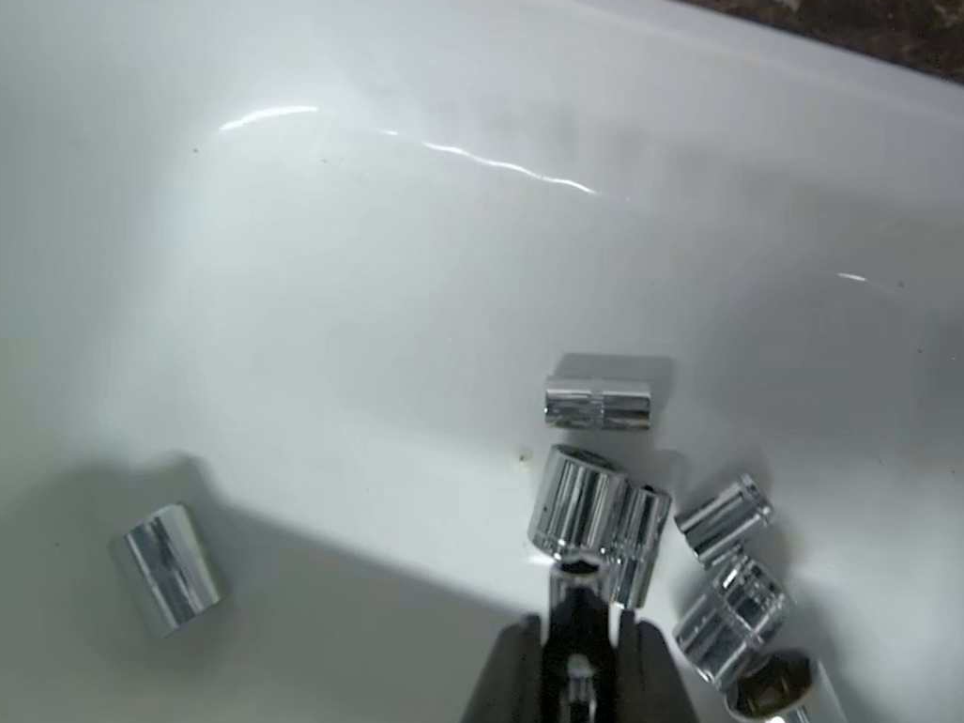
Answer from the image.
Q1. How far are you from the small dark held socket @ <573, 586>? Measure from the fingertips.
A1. 0.3 inches

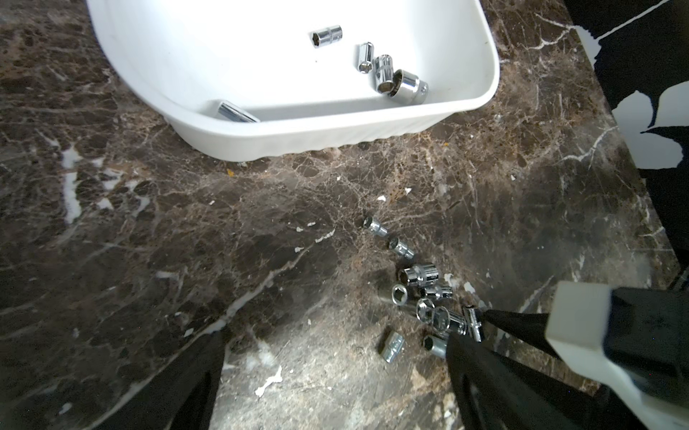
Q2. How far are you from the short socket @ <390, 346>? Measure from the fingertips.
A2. 3.6 inches

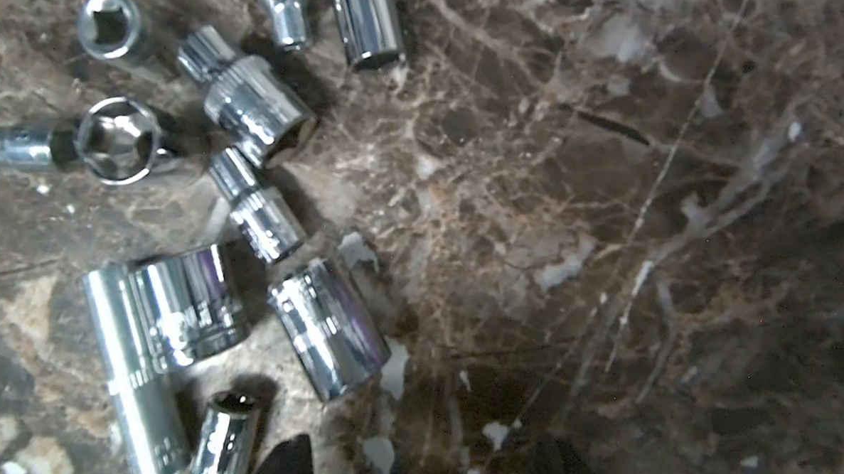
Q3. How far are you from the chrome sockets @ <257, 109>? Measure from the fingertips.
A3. 2.9 inches

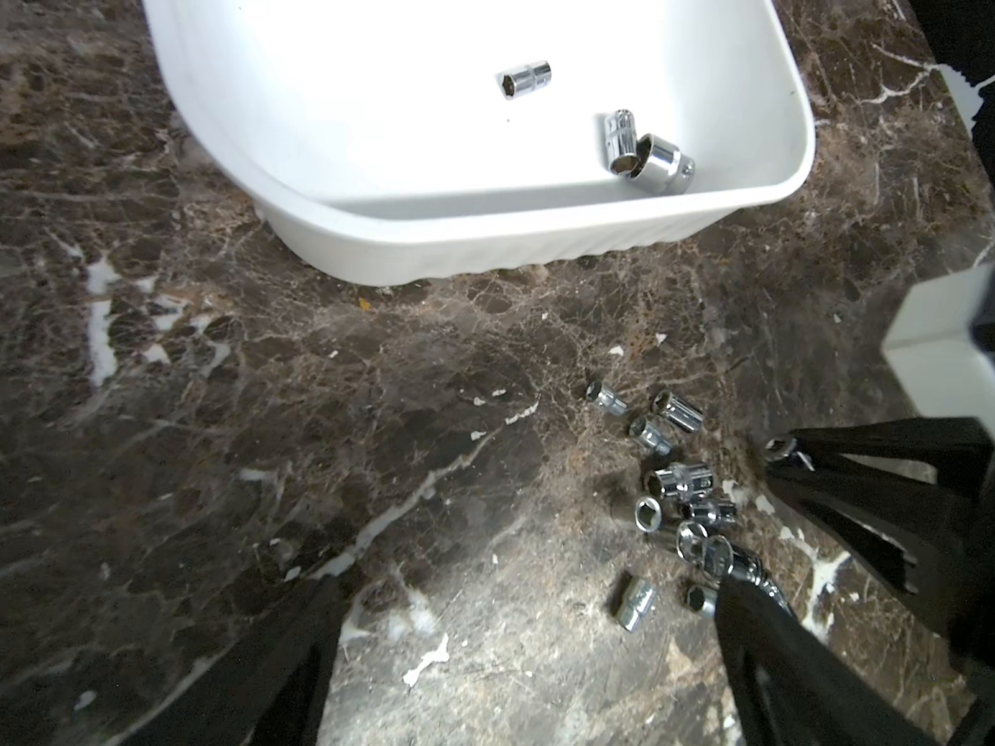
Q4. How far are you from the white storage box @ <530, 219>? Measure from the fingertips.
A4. 3.8 inches

